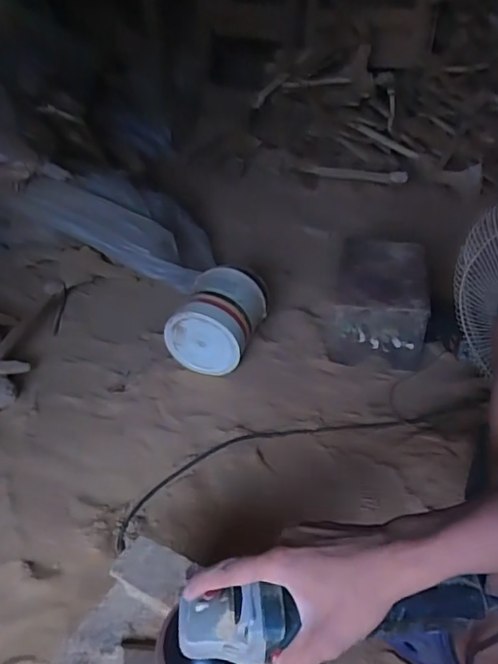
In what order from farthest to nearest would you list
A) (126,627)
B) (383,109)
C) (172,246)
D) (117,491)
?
(383,109)
(172,246)
(117,491)
(126,627)

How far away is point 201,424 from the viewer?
103.5 centimetres

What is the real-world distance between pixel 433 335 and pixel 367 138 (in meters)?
0.851

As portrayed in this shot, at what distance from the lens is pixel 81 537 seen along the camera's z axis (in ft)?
2.717

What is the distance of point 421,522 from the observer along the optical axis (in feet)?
1.288

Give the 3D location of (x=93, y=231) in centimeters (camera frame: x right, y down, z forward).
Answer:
(-39.4, -25.4, 129.5)

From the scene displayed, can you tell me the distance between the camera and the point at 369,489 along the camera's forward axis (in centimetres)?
89.3

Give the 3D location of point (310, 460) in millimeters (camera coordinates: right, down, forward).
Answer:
(114, 238, 953)

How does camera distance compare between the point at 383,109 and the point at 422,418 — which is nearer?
the point at 422,418

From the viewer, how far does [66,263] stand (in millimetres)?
1401

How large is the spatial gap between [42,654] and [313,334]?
853 mm

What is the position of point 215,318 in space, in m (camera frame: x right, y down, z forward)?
(-0.070, -0.028, 1.076)

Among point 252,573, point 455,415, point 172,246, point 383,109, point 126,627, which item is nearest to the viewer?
point 252,573

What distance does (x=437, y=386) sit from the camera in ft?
3.599

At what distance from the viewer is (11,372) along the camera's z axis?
3.670ft

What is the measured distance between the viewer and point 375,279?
3.716 feet

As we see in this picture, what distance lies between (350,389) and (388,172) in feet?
3.268

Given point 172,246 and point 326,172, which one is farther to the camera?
point 326,172

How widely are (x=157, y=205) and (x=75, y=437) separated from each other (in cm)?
69.4

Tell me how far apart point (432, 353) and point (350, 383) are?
252 mm

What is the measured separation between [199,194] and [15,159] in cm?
64.8

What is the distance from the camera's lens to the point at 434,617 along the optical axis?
1.358 feet

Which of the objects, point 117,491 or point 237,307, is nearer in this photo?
point 117,491
